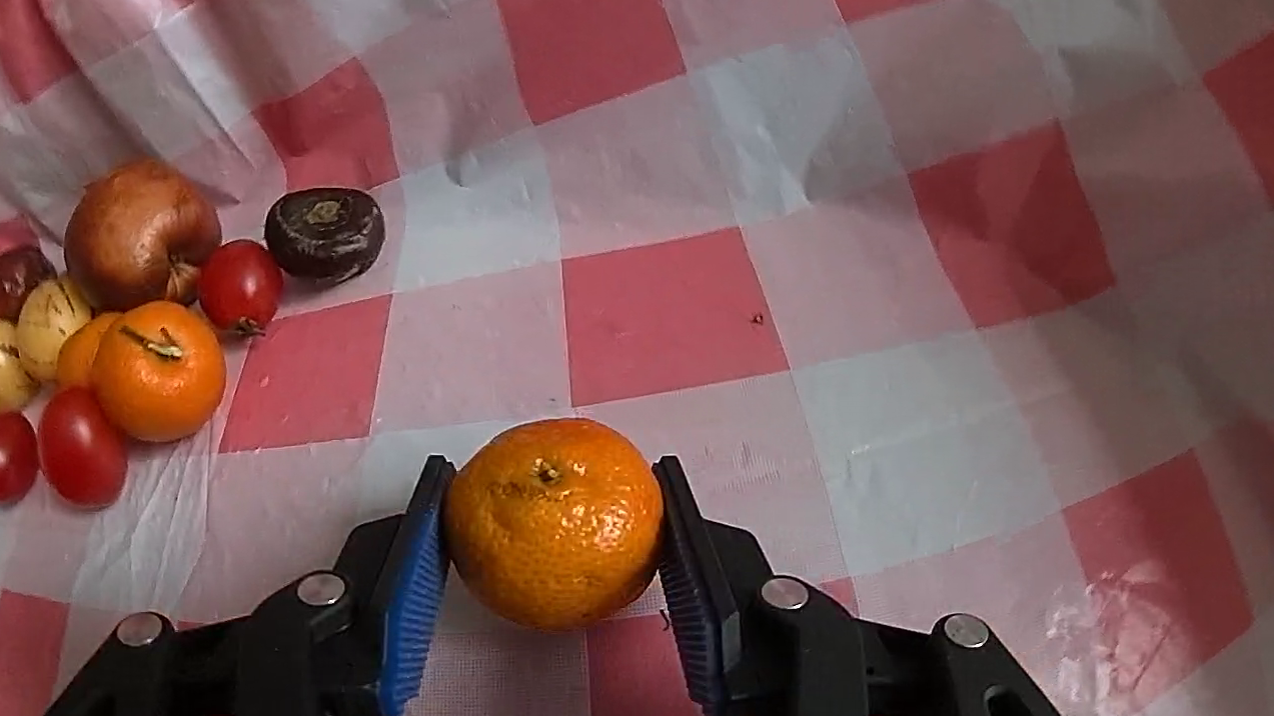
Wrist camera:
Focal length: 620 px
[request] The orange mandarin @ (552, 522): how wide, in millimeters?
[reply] 37 mm.
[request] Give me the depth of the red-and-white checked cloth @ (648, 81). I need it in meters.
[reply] 0.19 m.
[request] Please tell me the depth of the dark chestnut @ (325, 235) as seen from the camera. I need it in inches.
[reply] 8 in.
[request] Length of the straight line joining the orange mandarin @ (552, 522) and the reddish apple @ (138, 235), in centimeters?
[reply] 19 cm.
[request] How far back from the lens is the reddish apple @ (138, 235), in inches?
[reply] 7 in.
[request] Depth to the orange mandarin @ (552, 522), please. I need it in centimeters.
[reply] 9 cm.
